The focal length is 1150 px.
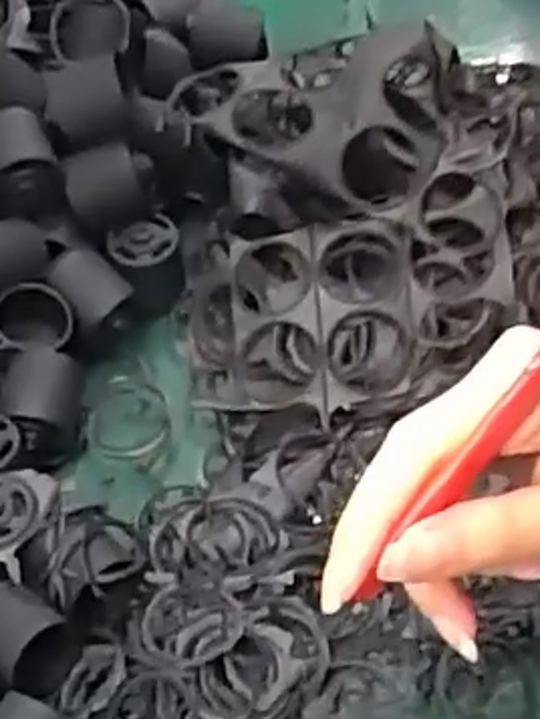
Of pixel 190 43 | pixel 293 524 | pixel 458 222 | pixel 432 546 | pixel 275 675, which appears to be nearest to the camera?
pixel 432 546

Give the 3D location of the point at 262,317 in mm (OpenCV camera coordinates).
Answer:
(-3, -16, 462)

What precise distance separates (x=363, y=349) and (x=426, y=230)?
0.175 feet

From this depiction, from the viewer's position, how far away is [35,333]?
19.13 inches

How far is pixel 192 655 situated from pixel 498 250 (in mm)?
203

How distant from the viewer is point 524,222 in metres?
0.476

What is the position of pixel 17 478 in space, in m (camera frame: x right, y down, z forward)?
(-0.091, 0.043, 0.411)

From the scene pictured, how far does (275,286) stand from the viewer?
461 mm

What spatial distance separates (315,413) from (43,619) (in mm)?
135

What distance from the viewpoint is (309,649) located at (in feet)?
1.268

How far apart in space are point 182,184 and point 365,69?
9.1 cm

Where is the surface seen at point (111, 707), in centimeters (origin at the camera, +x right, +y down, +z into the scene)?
(-5.4, 11.8, 37.8)

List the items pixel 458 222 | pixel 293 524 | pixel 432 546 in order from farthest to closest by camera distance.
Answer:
pixel 458 222, pixel 293 524, pixel 432 546

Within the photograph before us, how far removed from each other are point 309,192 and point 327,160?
0.57 inches

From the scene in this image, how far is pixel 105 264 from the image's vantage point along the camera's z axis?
469 millimetres

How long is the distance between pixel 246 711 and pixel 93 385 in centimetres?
16.0

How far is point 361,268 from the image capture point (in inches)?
19.02

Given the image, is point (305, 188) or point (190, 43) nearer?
point (305, 188)

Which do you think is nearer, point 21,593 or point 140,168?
point 21,593

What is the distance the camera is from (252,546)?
41.7 centimetres

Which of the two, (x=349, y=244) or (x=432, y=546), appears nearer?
(x=432, y=546)

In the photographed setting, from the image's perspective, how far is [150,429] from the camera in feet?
1.523

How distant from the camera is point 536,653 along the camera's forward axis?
1.278 feet
